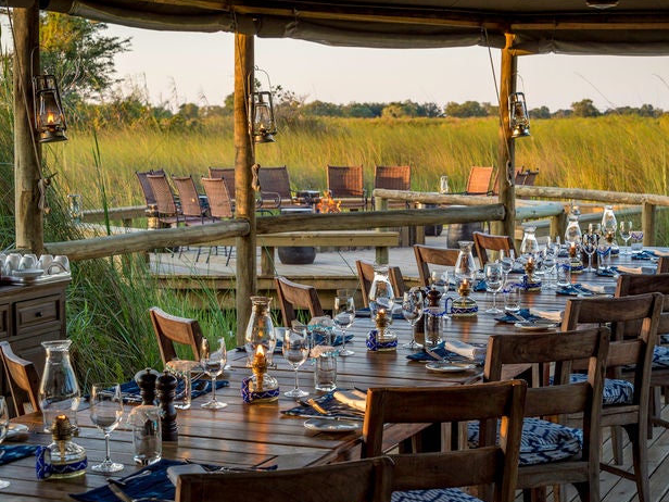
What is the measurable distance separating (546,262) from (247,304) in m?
2.37

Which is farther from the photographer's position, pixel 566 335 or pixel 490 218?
pixel 490 218

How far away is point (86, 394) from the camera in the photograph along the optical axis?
6.29 meters

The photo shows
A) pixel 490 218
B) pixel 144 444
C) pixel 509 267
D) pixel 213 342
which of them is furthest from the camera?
pixel 490 218

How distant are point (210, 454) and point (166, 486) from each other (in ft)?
0.98

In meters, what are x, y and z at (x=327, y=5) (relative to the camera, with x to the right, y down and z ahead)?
(-0.05, -1.80, 7.83)

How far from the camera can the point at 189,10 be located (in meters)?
7.11

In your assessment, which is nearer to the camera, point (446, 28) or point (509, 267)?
point (509, 267)

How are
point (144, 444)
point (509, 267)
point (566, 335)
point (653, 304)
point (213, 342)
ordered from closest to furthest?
1. point (144, 444)
2. point (566, 335)
3. point (653, 304)
4. point (509, 267)
5. point (213, 342)

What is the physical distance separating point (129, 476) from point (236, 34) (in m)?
5.18

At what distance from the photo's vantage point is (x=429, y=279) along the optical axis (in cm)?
627

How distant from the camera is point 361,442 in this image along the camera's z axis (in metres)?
3.00

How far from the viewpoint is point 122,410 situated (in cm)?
287

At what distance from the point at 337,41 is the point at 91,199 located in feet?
7.11

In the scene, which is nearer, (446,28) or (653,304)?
(653,304)

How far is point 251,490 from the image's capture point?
6.67 feet

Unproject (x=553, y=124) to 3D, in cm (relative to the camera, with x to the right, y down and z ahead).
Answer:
(348, -201, 1689)

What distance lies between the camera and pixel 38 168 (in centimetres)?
587

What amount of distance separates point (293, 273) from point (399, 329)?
514 cm

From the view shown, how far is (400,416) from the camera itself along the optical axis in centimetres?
276

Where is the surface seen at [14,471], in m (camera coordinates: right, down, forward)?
(-0.83, 0.57, 2.79)

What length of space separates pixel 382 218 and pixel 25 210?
133 inches

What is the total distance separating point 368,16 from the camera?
316 inches
